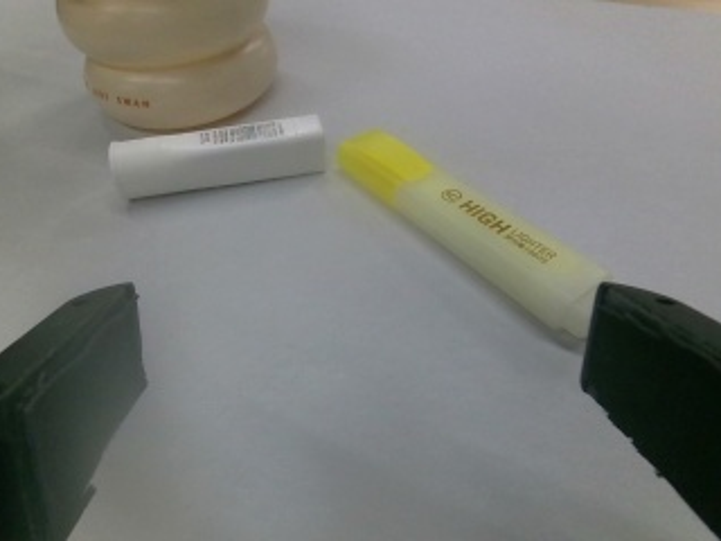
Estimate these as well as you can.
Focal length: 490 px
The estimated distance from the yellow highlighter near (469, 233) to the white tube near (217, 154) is 0.10 meters.
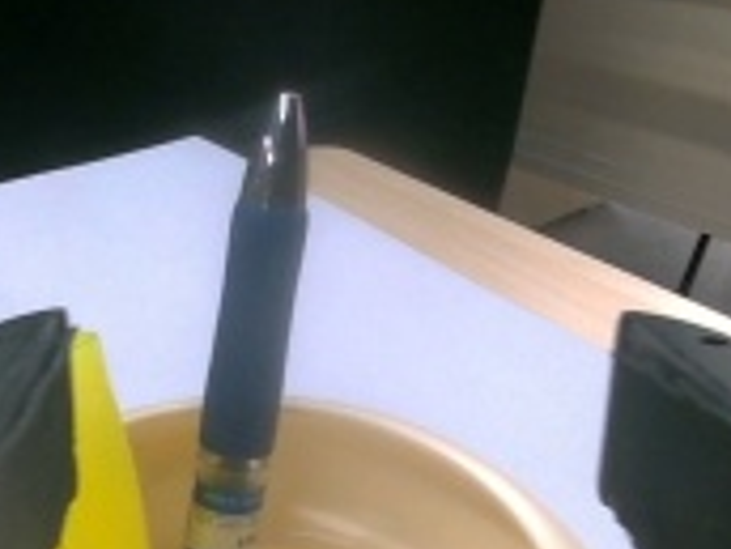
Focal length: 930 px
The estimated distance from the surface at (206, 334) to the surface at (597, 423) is 0.15 meters.
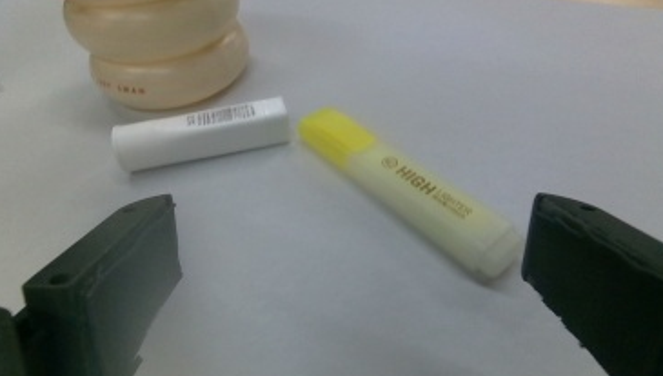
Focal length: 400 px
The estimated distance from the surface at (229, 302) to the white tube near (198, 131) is 0.09 meters.
